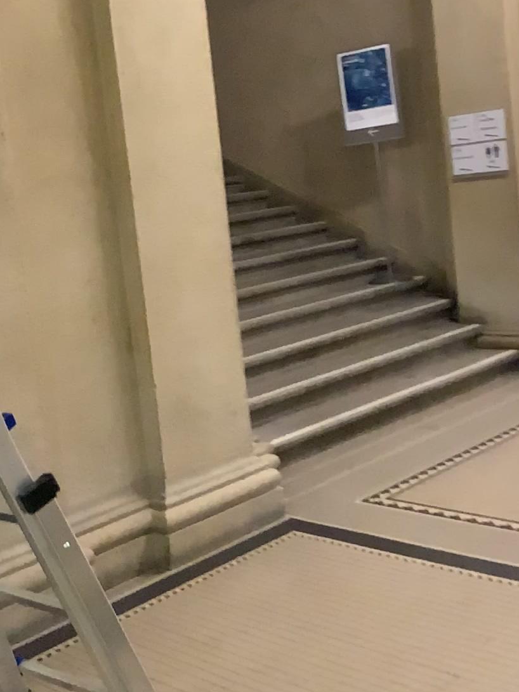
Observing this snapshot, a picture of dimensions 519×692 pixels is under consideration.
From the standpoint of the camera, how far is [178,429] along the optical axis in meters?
4.36

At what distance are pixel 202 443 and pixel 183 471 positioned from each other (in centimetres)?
15

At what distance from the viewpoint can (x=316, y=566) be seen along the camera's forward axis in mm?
4034

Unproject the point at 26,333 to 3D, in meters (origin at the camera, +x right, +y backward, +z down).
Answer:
(-0.88, -3.77, -0.05)

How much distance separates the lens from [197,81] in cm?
431

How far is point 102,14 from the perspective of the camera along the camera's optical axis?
399 cm

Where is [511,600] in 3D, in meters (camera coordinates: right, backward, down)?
(0.85, -3.59, 0.86)

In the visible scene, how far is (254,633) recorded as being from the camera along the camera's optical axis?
3.51 m

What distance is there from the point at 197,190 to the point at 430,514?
172cm

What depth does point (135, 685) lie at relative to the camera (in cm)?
245

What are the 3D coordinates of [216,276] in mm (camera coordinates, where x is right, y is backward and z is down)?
(-190, -4448, -306)

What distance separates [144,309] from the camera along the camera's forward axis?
13.7 ft

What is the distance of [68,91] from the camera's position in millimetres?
3914

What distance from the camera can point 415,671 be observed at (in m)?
3.17
